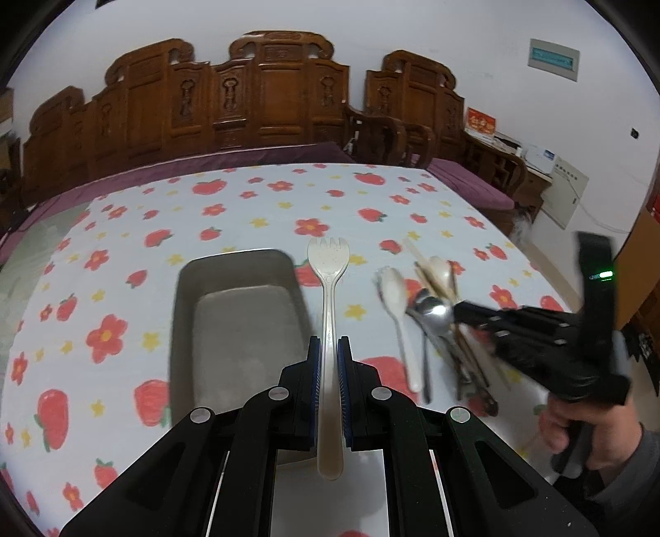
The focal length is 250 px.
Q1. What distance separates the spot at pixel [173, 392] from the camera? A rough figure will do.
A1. 15 cm

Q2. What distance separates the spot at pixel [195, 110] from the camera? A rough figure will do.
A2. 89 cm

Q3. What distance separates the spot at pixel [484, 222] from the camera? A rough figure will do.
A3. 52 cm

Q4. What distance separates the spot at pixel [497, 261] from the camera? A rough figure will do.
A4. 41 cm

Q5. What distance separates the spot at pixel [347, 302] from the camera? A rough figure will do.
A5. 30 cm

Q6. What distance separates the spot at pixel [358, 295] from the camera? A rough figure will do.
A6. 31 cm

